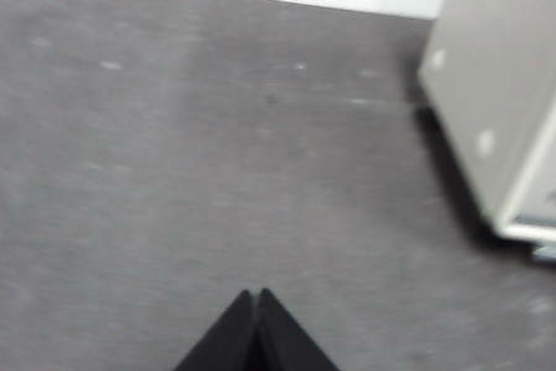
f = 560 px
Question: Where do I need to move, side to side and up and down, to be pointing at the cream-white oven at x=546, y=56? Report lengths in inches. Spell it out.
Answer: Right by six inches, then up by one inch

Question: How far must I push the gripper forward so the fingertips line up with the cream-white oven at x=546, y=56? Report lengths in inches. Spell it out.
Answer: Seven inches

